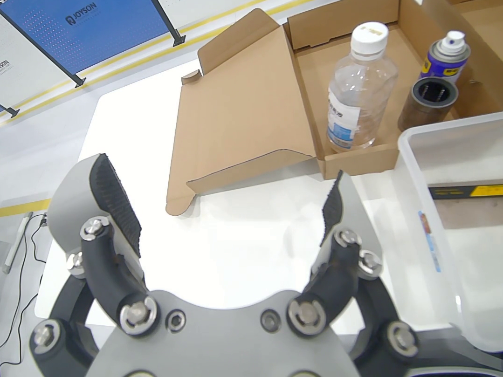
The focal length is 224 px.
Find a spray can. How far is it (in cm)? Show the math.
Pixel: (447, 59)
Endpoints: (440, 77), (456, 30)
Size in the image = √((456 - 440)² + (77 - 30)²) = 50 px
Physical size ≈ 5.3 cm
Depth = focal length · physical size / size in the image = 224 · 5.3 / 50 = 23.7 cm
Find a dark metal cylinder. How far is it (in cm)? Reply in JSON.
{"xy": [425, 106], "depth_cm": 25.9}
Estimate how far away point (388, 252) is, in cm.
26.6
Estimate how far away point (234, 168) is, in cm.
29.5
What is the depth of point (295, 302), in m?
0.06
